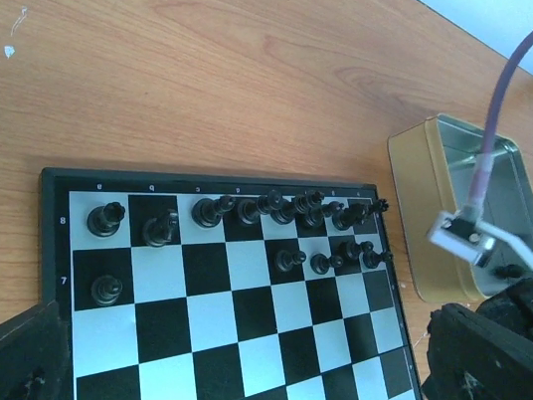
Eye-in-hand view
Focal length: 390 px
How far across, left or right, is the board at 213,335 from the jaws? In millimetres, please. Close to 20 millimetres left.
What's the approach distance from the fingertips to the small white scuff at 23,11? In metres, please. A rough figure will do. Around 0.20 metres forward.
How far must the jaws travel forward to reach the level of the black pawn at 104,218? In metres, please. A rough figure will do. About 0.11 metres.
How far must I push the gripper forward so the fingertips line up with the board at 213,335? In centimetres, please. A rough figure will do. That'd be 10 centimetres.
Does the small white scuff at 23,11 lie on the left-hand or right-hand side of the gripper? Easy: left.
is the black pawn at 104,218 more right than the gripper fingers no
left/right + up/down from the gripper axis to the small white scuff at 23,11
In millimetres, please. It's 145 millimetres left and 70 millimetres up in the gripper's frame.
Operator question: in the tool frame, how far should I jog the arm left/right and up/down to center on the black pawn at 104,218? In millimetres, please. The sideways and vertical offset from the gripper's axis to the black pawn at 104,218 is 75 millimetres left and 28 millimetres down.
